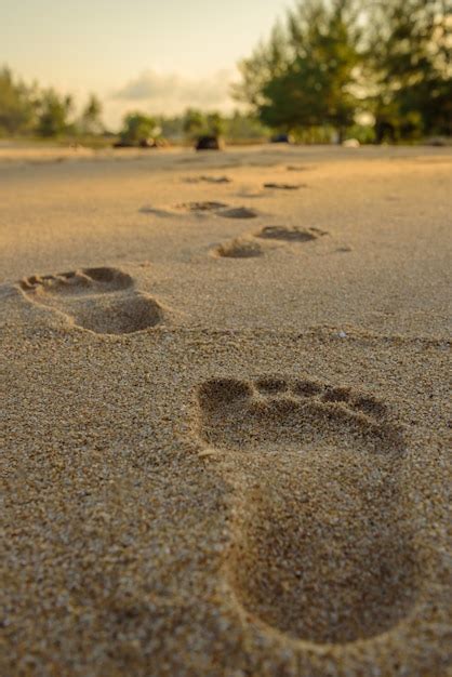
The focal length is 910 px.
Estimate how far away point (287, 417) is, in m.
0.458
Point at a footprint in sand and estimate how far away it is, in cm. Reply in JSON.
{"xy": [311, 505], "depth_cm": 41.2}
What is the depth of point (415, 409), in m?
0.454
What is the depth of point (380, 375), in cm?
47.9
